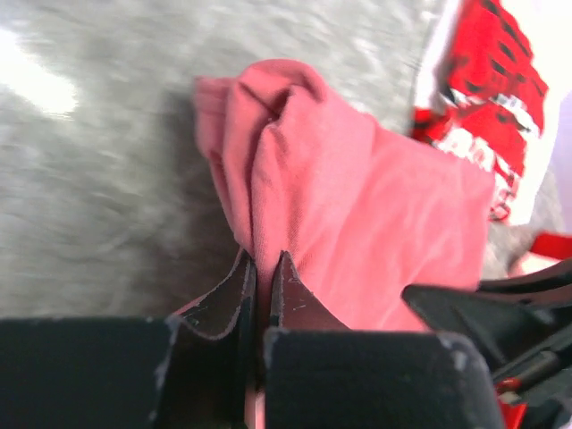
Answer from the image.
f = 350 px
From the viewpoint of this photo, the point at (78, 285) is 17.7 cm away.
The point at (337, 180) and the point at (151, 73) are 11.0 cm apart.
The distance between the lens and the point at (337, 180) is 15.7 cm.
Of the two, the point at (517, 377) and the point at (441, 62), the farther is the point at (441, 62).
Taking depth into account, the point at (78, 285) and the point at (522, 130) are 44.8 cm apart.
